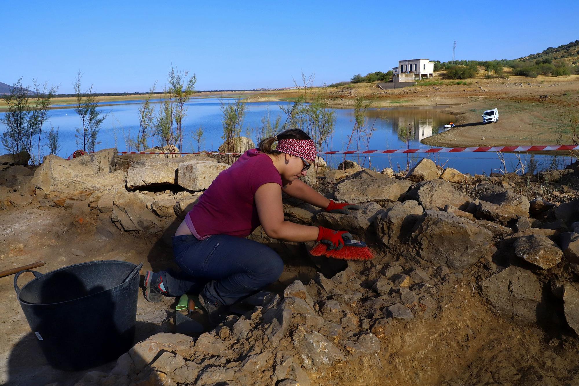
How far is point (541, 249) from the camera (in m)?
2.234
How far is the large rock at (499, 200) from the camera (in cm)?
295.3
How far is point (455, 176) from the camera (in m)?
5.254
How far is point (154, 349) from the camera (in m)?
1.894
